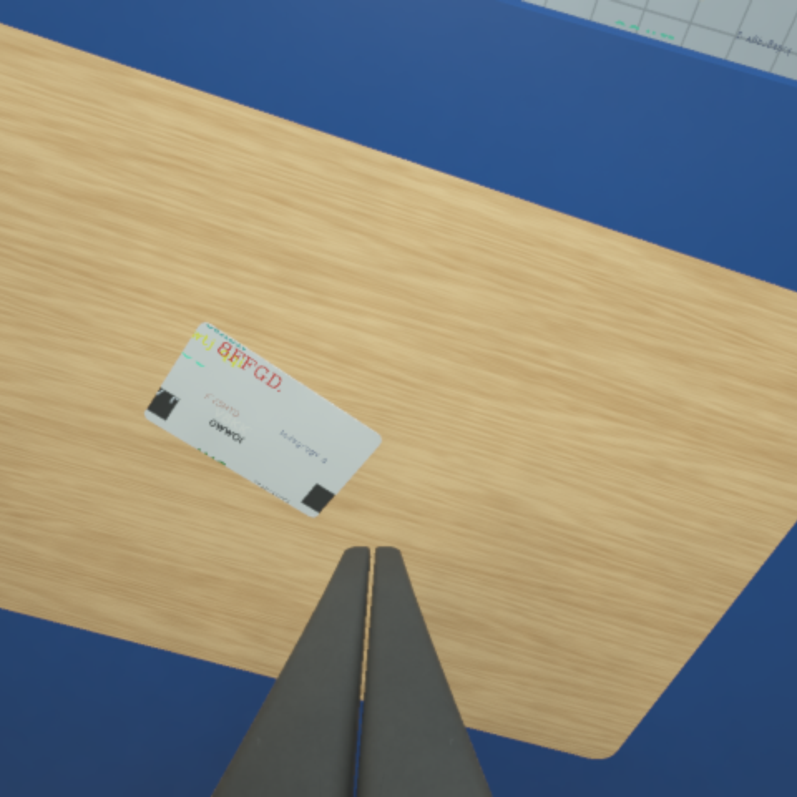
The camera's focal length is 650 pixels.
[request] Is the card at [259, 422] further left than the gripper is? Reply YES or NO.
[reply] YES.
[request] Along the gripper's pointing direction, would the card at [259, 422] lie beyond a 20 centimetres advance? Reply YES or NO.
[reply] NO.
